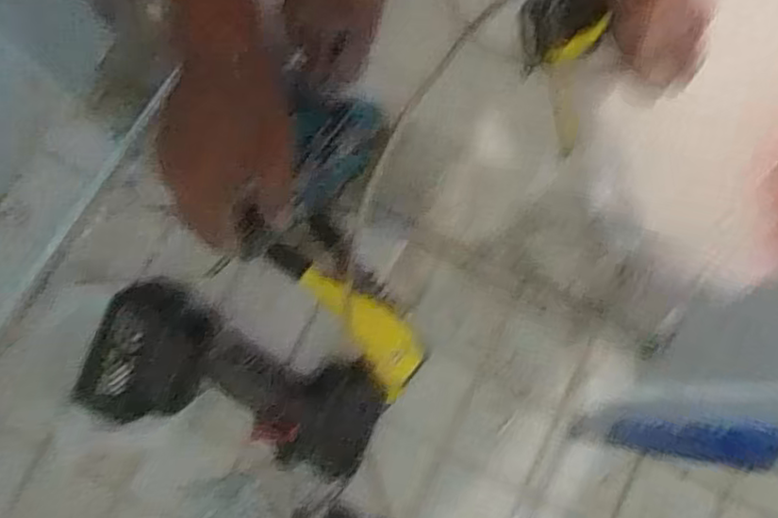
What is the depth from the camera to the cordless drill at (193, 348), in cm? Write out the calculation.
Edges: (97, 328), (367, 445)
Actual size parallel to the image plane ≈ 26.2 cm
Size in pixels = √((367 − 97)² + (445 − 328)²) = 294 px
Focal length ≈ 700 px
Depth = focal length × actual size / size in pixels = 700 × 26.2 / 294 = 62.4 cm
